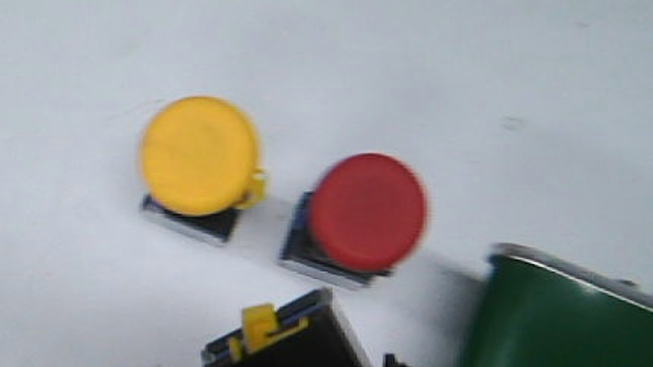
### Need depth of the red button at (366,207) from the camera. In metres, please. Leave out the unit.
0.234

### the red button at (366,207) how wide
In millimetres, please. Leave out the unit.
38

